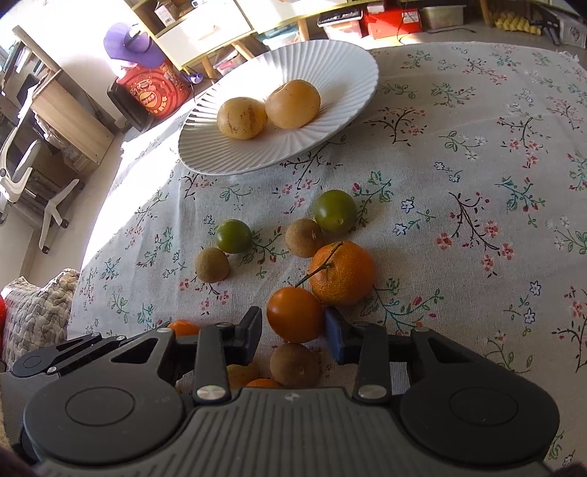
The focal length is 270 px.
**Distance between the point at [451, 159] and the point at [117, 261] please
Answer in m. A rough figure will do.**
The segment joining the point at [451, 159] and the point at [117, 261] has a length of 0.33 m.

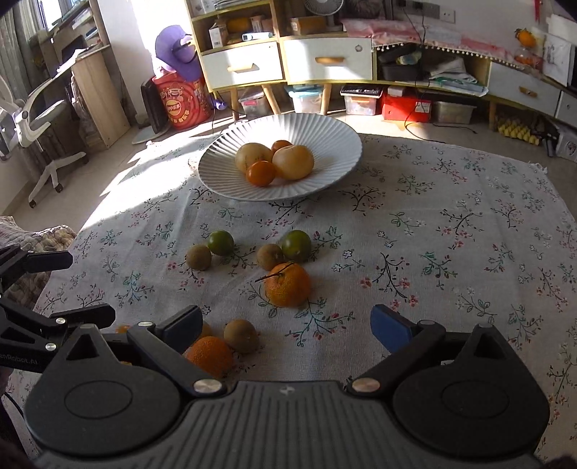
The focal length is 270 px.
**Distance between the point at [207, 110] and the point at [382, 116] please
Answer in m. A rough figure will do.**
The segment joining the point at [207, 110] and the point at [382, 116] has a length of 0.91 m.

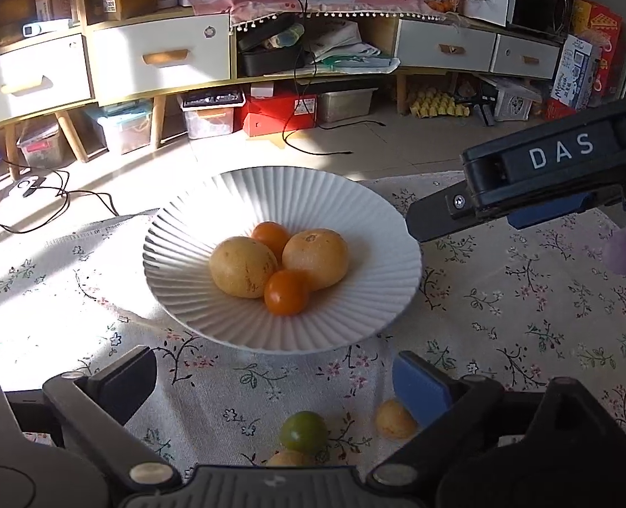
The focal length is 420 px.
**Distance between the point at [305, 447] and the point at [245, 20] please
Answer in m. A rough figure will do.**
The segment joining the point at [305, 447] and the point at [245, 20] has a length of 1.04 m.

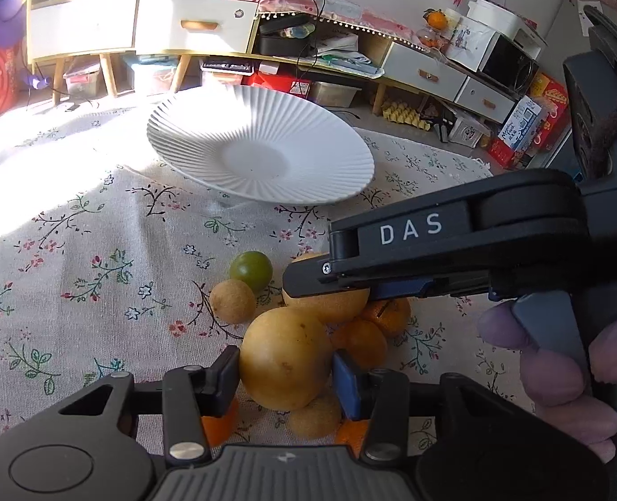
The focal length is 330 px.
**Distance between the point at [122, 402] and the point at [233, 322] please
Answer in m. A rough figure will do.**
The segment joining the point at [122, 402] and the point at [233, 322] has a length of 0.11 m.

